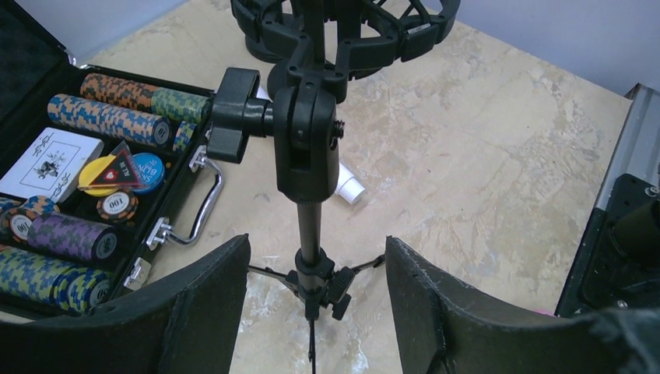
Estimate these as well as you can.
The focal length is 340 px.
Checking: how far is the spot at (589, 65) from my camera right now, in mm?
around 542 mm
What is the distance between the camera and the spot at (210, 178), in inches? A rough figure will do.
around 16 in
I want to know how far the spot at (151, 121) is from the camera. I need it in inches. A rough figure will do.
around 15 in
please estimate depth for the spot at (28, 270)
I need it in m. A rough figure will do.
around 0.30 m
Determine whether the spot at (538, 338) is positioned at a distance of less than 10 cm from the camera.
yes
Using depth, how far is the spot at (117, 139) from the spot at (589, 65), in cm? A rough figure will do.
around 71 cm
